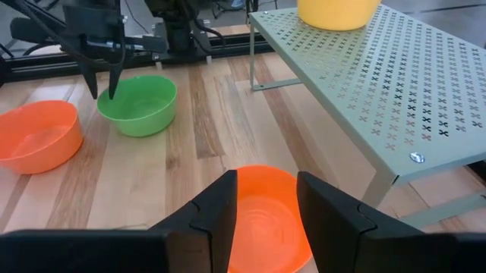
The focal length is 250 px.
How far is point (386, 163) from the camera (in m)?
0.164
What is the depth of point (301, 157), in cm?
34.8
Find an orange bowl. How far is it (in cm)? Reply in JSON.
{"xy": [41, 136], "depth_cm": 37.8}
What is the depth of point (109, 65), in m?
0.347
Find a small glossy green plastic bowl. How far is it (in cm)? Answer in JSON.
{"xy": [139, 110], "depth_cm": 42.5}
